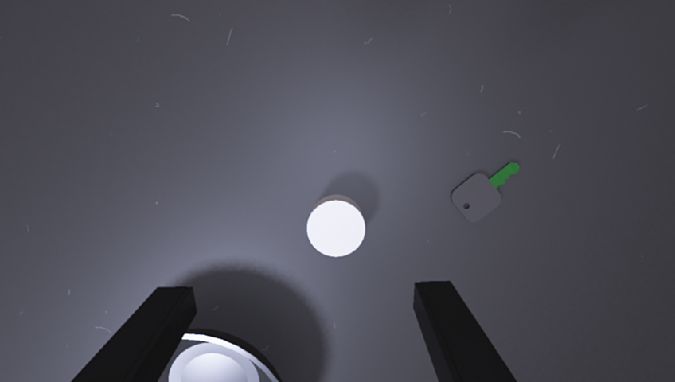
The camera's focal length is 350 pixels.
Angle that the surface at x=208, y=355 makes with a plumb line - 89°
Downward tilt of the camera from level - 81°
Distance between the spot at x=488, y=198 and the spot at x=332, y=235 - 0.102 m
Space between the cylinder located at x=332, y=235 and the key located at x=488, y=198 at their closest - 0.058 m
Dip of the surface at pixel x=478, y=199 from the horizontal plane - 0°
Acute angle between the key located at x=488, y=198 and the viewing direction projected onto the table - 46°
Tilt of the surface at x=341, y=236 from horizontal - 0°
